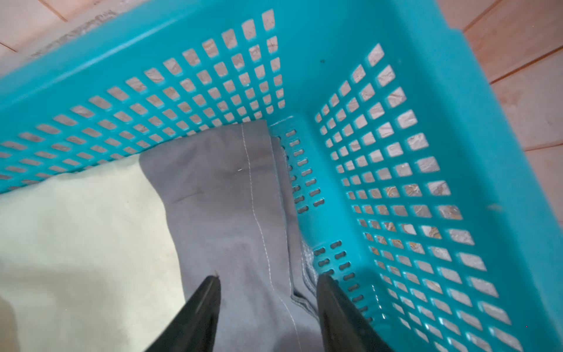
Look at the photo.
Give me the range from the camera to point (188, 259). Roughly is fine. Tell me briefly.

Somewhere near 16 cm.

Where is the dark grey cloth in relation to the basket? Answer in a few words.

Inside the basket

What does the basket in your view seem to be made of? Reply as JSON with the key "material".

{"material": "plastic"}

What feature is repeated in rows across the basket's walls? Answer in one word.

Holes

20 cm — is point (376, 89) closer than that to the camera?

Yes.

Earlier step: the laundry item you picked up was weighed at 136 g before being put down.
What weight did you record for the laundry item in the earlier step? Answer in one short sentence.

The laundry item weighed 136 g.

